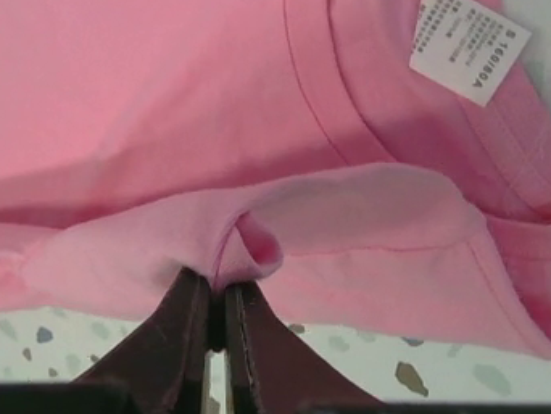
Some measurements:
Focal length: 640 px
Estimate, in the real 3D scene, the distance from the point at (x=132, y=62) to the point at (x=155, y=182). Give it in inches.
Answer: Roughly 2.5 in.
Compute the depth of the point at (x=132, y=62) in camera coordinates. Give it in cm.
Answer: Roughly 30.5 cm.
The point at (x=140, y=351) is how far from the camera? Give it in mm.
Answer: Roughly 89 mm.
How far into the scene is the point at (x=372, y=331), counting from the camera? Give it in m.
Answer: Roughly 0.295 m.
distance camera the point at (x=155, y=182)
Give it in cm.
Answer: Roughly 32.5 cm.
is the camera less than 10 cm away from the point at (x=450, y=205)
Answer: No.
